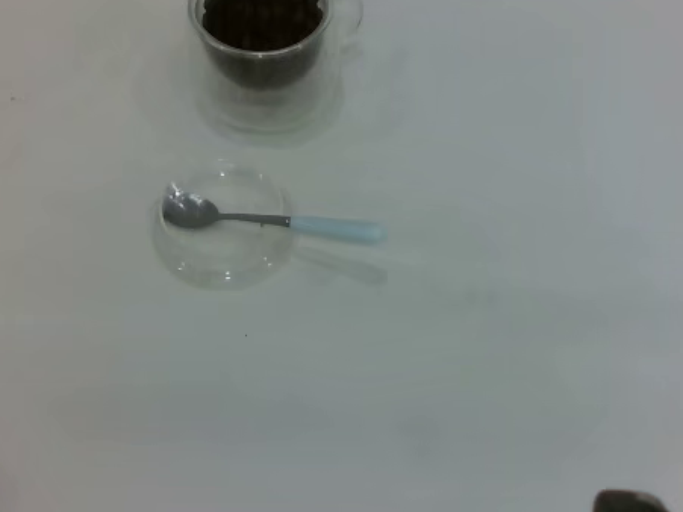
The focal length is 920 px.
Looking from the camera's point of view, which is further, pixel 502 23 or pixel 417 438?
pixel 502 23

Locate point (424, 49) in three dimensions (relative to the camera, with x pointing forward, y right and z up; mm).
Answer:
(655, 58, 145)

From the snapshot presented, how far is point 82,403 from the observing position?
49.6 centimetres

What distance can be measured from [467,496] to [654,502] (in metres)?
0.10

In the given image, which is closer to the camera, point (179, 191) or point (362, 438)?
point (362, 438)

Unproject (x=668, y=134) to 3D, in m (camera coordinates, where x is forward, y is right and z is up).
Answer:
(0.613, 0.216, 0.080)

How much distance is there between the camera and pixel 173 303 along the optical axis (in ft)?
1.75

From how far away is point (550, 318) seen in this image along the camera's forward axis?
532 mm

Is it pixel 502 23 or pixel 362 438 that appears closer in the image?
pixel 362 438

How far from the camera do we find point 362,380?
1.663ft

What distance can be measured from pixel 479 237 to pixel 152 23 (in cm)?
28.4

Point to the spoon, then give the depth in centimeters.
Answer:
[277, 218], 56.7 centimeters

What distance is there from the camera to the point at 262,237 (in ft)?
1.84

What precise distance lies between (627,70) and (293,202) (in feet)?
0.84

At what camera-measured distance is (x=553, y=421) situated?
49.5 cm

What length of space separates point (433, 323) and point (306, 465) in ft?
0.37

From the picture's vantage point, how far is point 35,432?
48.6 cm

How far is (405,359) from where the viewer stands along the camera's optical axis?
51.5 cm
